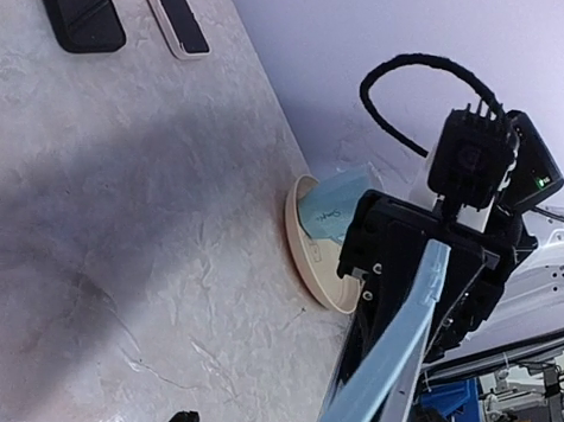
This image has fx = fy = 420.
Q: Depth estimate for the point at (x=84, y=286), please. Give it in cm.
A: About 23.5 cm.
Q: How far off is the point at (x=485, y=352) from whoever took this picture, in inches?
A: About 30.7 in.
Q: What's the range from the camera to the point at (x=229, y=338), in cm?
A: About 34.5 cm.
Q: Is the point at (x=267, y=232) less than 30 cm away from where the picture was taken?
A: Nope.
